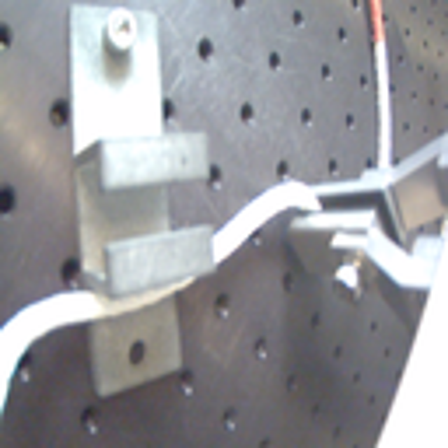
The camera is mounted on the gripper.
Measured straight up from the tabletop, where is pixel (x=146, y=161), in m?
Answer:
0.028
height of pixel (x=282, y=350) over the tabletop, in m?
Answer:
0.000
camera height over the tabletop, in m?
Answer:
0.107
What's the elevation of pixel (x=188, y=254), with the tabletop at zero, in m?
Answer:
0.027
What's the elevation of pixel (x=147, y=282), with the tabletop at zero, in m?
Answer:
0.027
